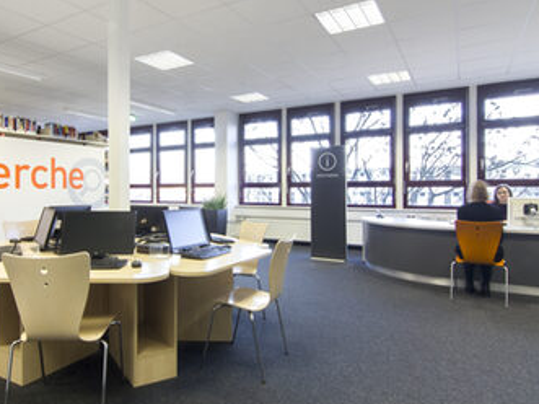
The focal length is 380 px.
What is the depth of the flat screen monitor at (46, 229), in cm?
305.4
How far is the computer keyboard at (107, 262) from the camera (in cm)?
243.8
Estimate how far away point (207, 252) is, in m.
2.77
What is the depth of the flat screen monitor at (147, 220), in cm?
349.0
